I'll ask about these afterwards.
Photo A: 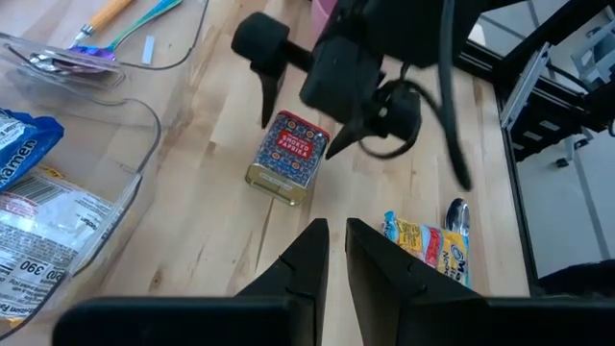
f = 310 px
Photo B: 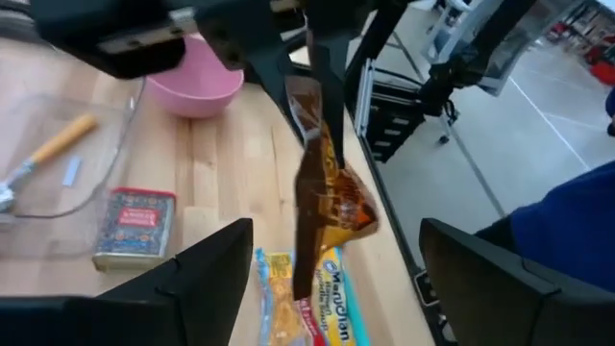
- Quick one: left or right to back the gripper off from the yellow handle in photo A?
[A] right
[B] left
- [A] right
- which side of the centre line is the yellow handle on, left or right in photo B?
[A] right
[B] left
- [B] left
